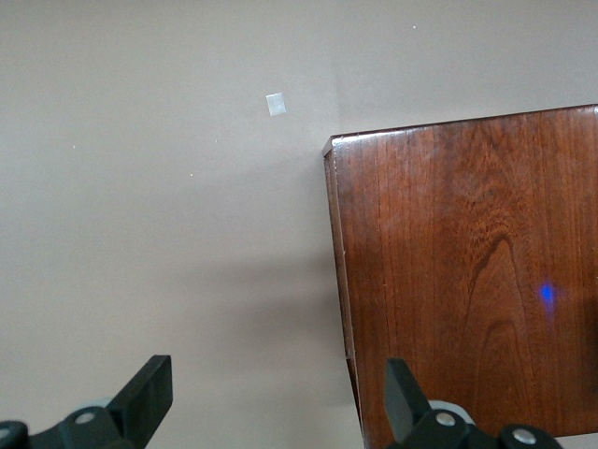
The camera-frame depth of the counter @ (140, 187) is 558 mm.
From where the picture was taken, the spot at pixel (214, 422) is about 613 mm away.
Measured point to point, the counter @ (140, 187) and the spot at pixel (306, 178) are 257 mm apart.
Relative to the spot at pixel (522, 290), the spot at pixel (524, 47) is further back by 162 mm.
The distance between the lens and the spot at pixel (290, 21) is 522 mm.
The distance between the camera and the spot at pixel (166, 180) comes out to 556 mm.
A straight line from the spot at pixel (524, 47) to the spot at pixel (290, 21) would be 345 mm long.
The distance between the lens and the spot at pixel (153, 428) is 133 mm.
